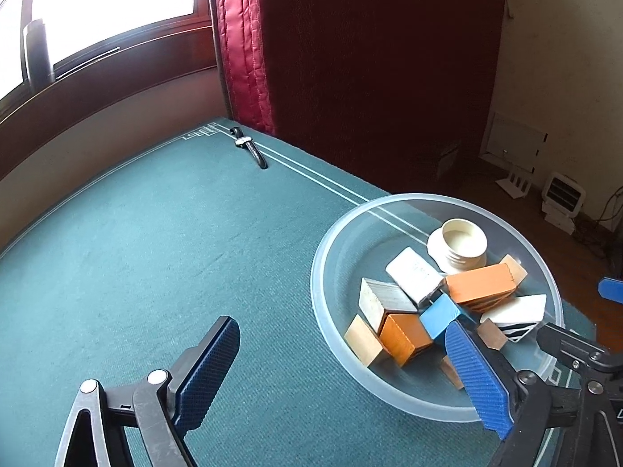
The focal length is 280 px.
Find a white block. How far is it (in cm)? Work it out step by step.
Pixel: (411, 270)
Edges: (401, 288), (427, 261)
Size in pixels = sqrt((427 - 401)**2 + (288 - 261)**2) = 37 px
True size ~ 3.0 cm
Depth = focal length * true size / size in pixels = 280 * 3.0 / 37 = 22.7 cm
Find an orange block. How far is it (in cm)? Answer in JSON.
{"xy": [403, 335], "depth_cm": 16.7}
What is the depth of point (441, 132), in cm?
97.6
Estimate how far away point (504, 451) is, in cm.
4.0
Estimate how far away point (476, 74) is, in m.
1.070
